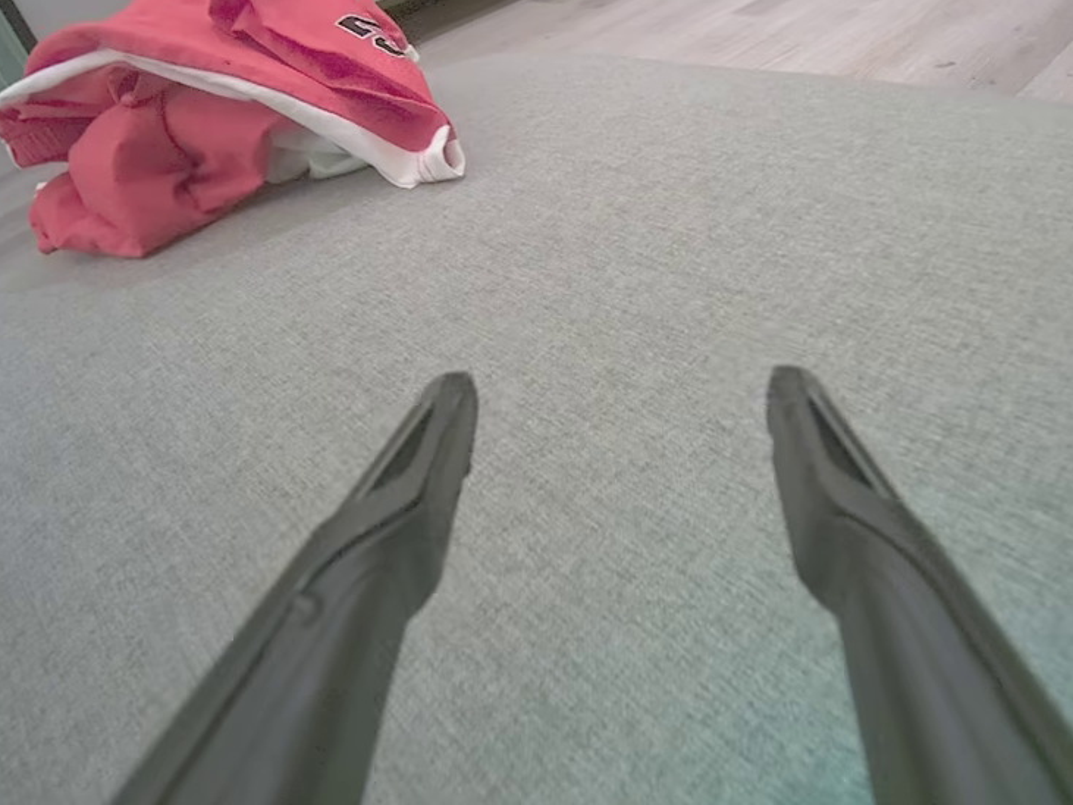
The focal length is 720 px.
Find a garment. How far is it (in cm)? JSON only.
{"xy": [239, 87], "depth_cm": 29.7}
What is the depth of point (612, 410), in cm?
17.9
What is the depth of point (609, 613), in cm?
13.9
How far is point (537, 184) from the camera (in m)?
0.293
